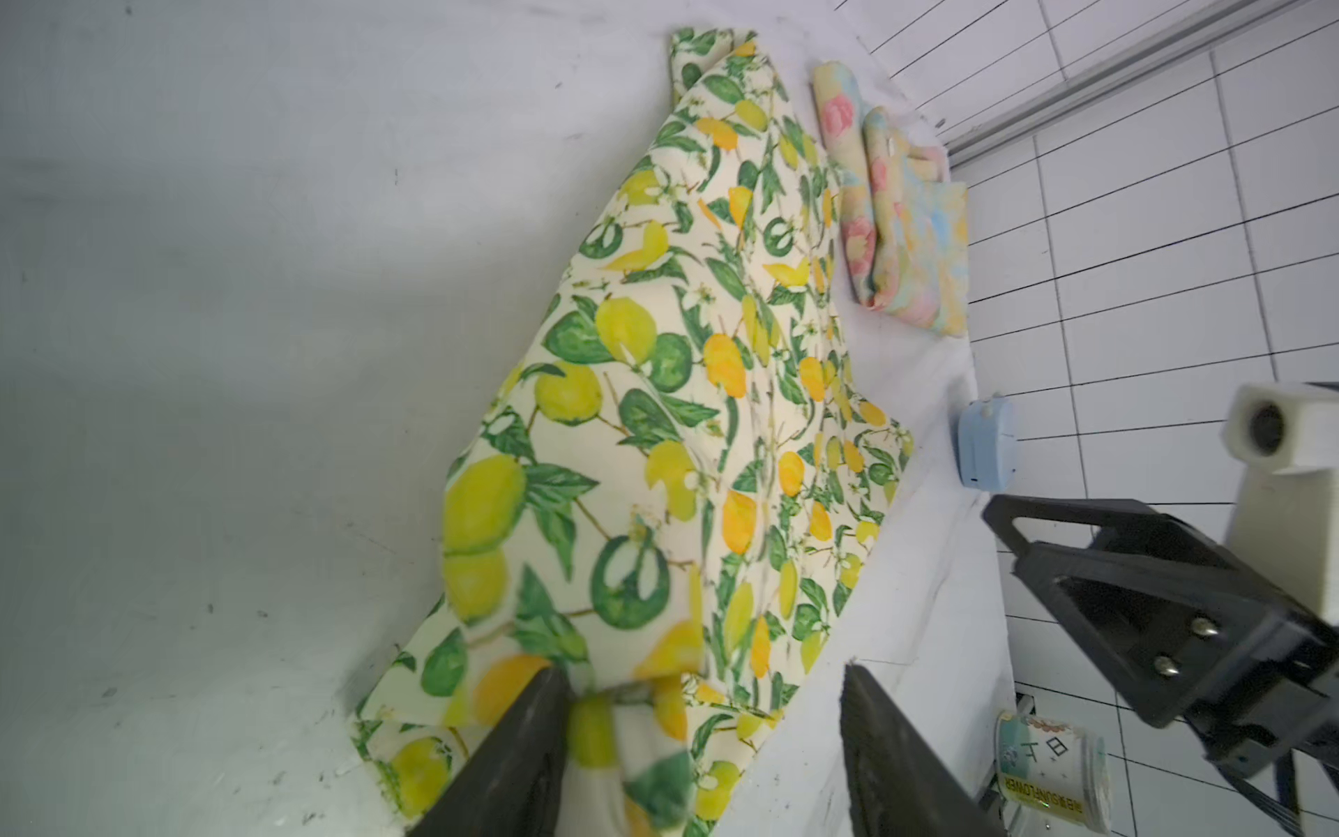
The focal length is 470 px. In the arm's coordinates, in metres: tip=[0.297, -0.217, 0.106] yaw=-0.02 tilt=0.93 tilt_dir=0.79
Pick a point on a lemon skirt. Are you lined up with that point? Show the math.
Lemon skirt: at (688, 406)
Where the gripper would land if it went straight down: (679, 688)
Error right in the image ≈ 0.032 m
Error up in the image ≈ 0.063 m
Image right, in the arm's axes = (cos(yaw), sin(yaw)) = (cos(-0.02), sin(-0.02)) = (1.000, -0.020)
Image up, in the arm's axes = (-sin(yaw), cos(yaw)) = (0.020, 1.000)
Move = error right * image right + error up * image up = 0.032 * (1.000, -0.020) + 0.063 * (0.020, 1.000) = (0.033, 0.062) m
New position = tip + move = (0.297, -0.217) + (0.033, 0.062) = (0.330, -0.155) m
Distance to move = sqrt(0.033^2 + 0.062^2) = 0.070 m
Lined up (within 0.02 m)? 0.070 >= 0.02, so no
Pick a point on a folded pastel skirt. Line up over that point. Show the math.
Folded pastel skirt: at (906, 238)
Where the gripper would land if it went straight down: (679, 688)
Error right in the image ≈ 0.312 m
Error up in the image ≈ 0.234 m
Image right, in the arm's axes = (cos(yaw), sin(yaw)) = (cos(-0.02), sin(-0.02)) = (1.000, -0.020)
Image up, in the arm's axes = (-sin(yaw), cos(yaw)) = (0.020, 1.000)
Move = error right * image right + error up * image up = 0.312 * (1.000, -0.020) + 0.234 * (0.020, 1.000) = (0.317, 0.228) m
New position = tip + move = (0.297, -0.217) + (0.317, 0.228) = (0.614, 0.011) m
Distance to move = sqrt(0.317^2 + 0.228^2) = 0.390 m
Lined up before moving (within 0.02 m)? 0.390 >= 0.02, so no
